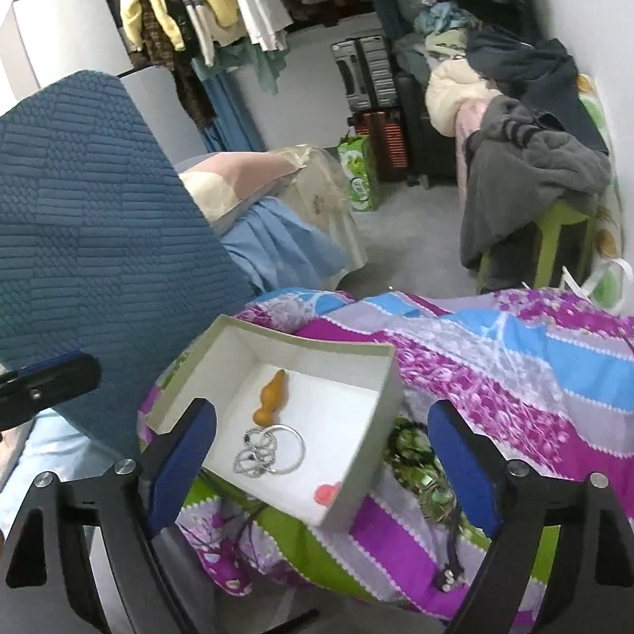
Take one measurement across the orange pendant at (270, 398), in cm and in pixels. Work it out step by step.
Physical size ≈ 8.3 cm
Opposite edges: (262, 426), (280, 369)
Size in the image = √((280 - 262)² + (426 - 369)²) = 60 px
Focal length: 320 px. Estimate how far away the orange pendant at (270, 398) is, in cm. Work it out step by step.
Distance from the camera = focal length · physical size / size in the image = 320 · 8.3 / 60 = 44.3 cm
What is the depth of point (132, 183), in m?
0.331
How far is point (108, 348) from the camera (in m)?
0.326
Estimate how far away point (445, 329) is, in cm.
39.1
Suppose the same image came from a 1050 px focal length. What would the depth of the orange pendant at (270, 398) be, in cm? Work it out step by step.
Distance from the camera = focal length · physical size / size in the image = 1050 · 8.3 / 60 = 145.2 cm
